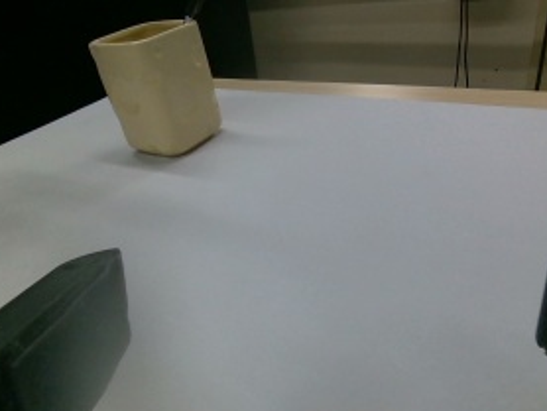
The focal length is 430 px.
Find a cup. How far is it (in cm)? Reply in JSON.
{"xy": [150, 58], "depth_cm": 35.8}
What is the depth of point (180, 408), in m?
0.190
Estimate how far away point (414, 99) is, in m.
0.497
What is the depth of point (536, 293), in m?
0.208
